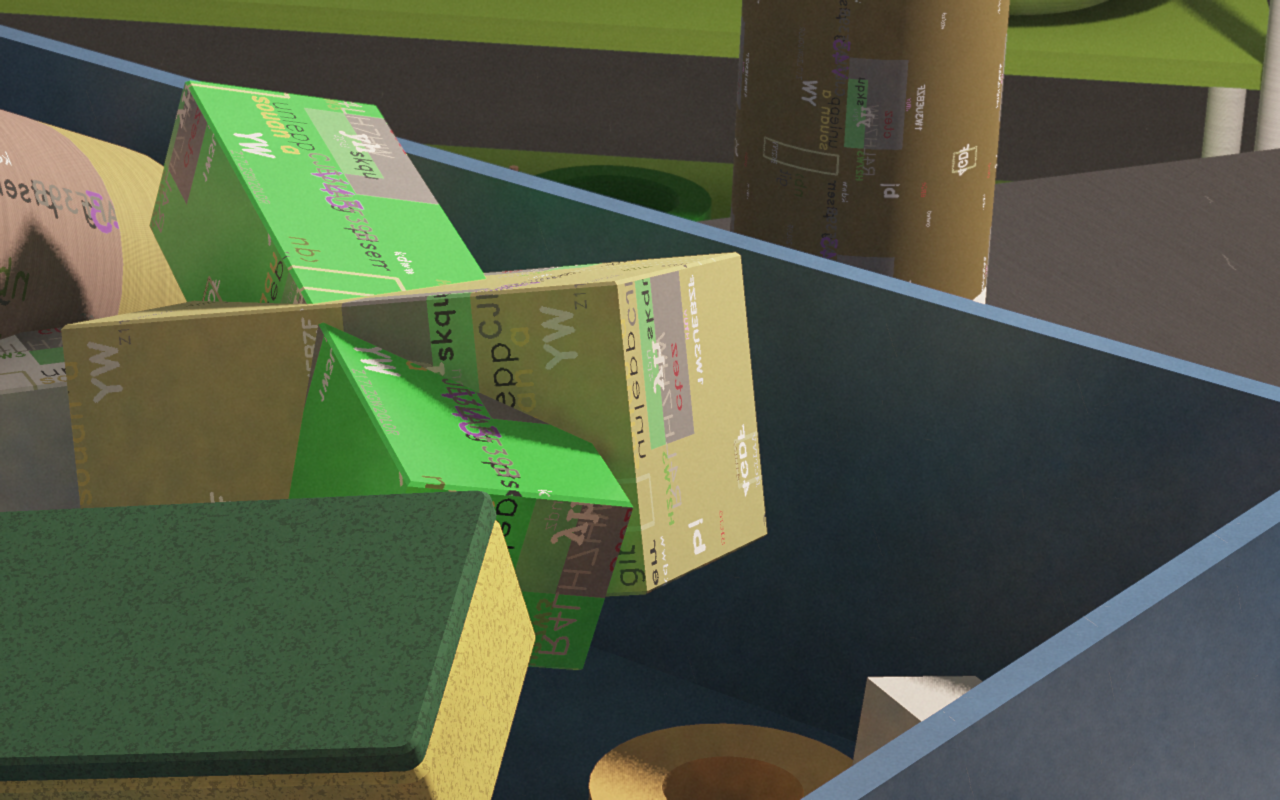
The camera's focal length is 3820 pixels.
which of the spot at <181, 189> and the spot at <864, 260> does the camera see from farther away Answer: The spot at <864, 260>
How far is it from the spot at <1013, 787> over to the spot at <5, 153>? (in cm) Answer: Approximately 33.0 cm
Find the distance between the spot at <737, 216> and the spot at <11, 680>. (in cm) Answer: Approximately 44.7 cm
